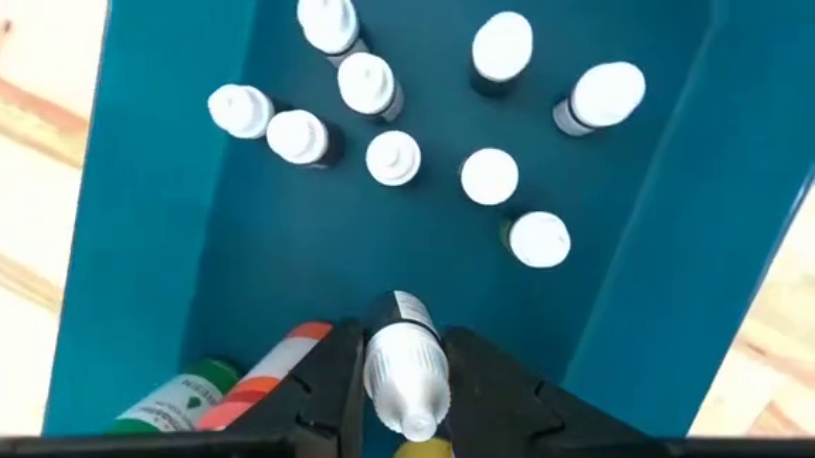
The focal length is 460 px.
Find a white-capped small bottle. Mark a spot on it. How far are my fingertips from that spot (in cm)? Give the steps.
Where the fingertips would meet: at (407, 340), depth ≈ 11.0 cm
White-capped small bottle: at (605, 98), depth ≈ 13.2 cm
Forward = object depth − fingertip depth = 13.2 − 11.0 = 2.2 cm
Right of the fingertips ≈ 6.0 cm
Down from the fingertips ≈ -6.6 cm
Distance = √(forward² + right² + down²) = √(2.2² + 6.0² + (-6.6)²) = 9.2 cm
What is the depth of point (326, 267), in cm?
19.8
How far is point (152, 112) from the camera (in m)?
0.155
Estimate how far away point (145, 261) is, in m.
0.178
